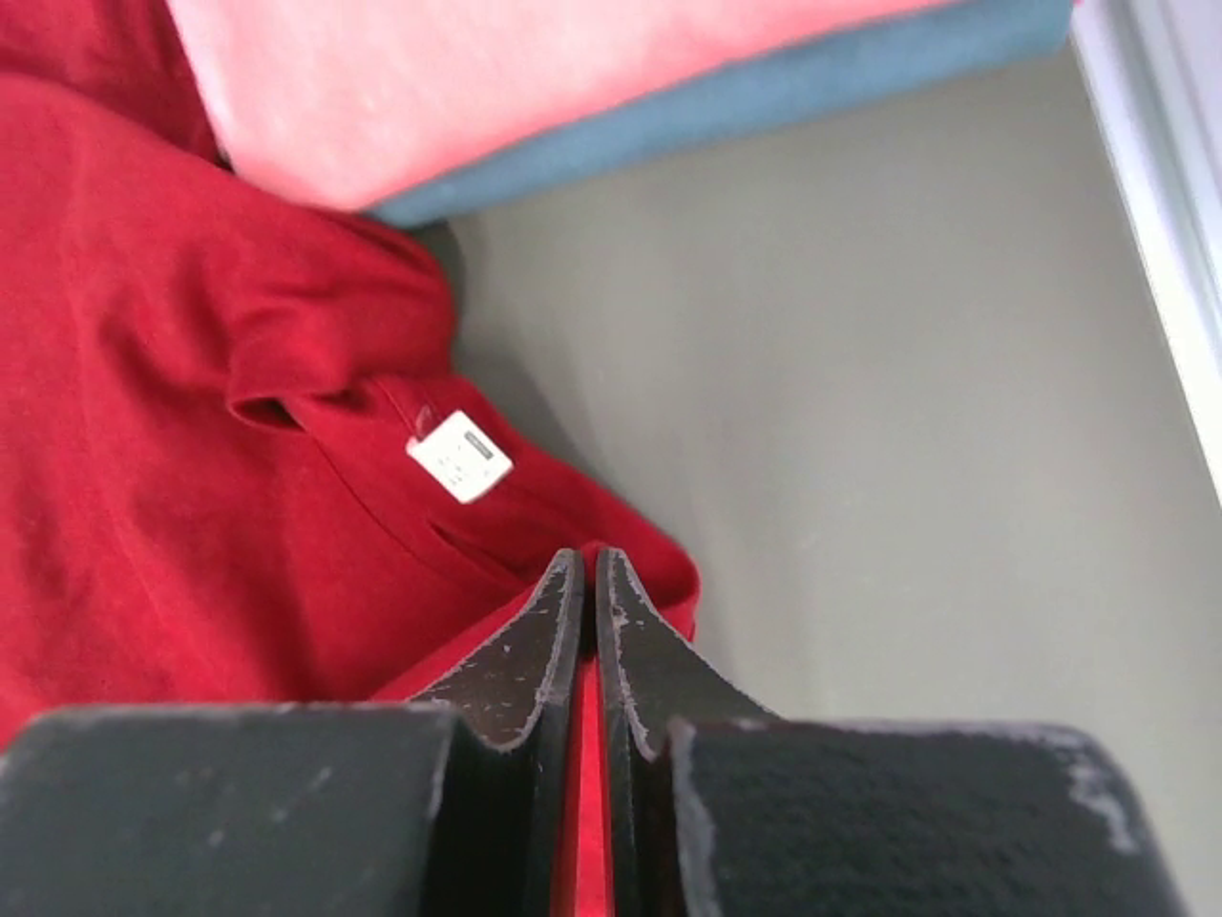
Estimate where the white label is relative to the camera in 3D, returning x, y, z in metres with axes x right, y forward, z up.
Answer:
(-0.044, 0.222, 0.003)
